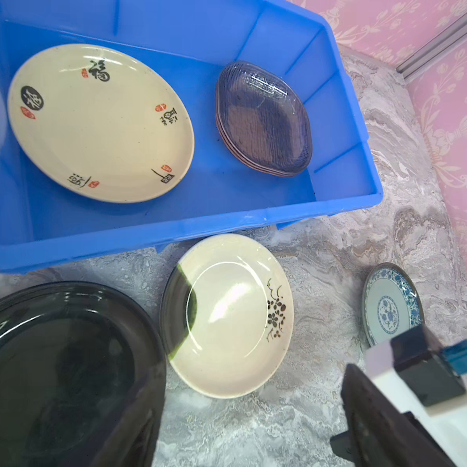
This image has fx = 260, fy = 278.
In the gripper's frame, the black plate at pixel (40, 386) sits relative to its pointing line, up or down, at 94 millimeters down.
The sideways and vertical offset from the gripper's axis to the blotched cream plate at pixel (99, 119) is 148 millimeters left and 63 millimeters up.
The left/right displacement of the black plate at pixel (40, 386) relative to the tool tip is 156 millimeters left.
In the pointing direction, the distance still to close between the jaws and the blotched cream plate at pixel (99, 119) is 207 millimeters.
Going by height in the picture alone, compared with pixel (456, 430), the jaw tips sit higher.
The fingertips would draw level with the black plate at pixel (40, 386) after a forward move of 60 millimeters.
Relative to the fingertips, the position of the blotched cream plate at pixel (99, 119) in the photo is higher.
